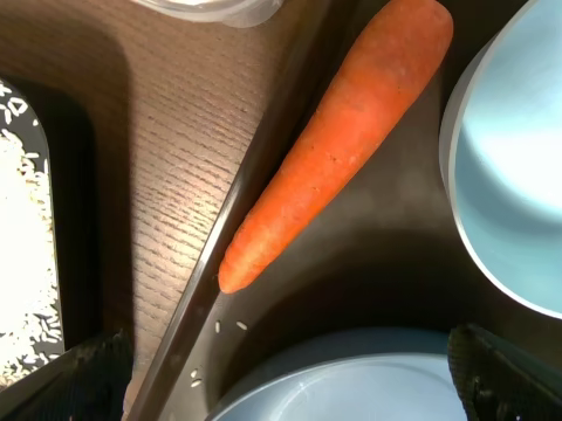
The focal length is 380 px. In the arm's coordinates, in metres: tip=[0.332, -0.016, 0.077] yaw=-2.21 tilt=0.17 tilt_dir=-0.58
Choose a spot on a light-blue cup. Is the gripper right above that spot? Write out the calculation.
Light-blue cup: pixel (552, 156)
Where the gripper would land: (290, 248)
Error right in the picture ~ 0.110 m
Error up in the picture ~ 0.038 m
Picture right, in the arm's axes = (cos(yaw), sin(yaw)) = (cos(-2.21), sin(-2.21)) = (-0.597, -0.803)
Picture up, in the arm's axes = (-sin(yaw), cos(yaw)) = (0.803, -0.597)
Move = error right * picture right + error up * picture up = 0.110 * (-0.597, -0.803) + 0.038 * (0.803, -0.597) = (-0.035, -0.111) m
Target = tip + move = (0.332, -0.016) + (-0.035, -0.111) = (0.297, -0.127) m
Distance to move = sqrt((-0.035)**2 + (-0.111)**2) = 0.116 m
Lined up (within 0.02 m)? 0.116 >= 0.02, so no
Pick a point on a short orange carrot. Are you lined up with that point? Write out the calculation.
Short orange carrot: pixel (396, 56)
Where the gripper would land: (290, 248)
Error right in the picture ~ 0.034 m
Error up in the picture ~ 0.073 m
Picture right, in the arm's axes = (cos(yaw), sin(yaw)) = (cos(-2.21), sin(-2.21)) = (-0.597, -0.803)
Picture up, in the arm's axes = (-sin(yaw), cos(yaw)) = (0.803, -0.597)
Move = error right * picture right + error up * picture up = 0.034 * (-0.597, -0.803) + 0.073 * (0.803, -0.597) = (0.038, -0.071) m
Target = tip + move = (0.332, -0.016) + (0.038, -0.071) = (0.370, -0.087) m
Distance to move = sqrt(0.038**2 + (-0.071)**2) = 0.081 m
Lined up (within 0.02 m)? 0.081 >= 0.02, so no
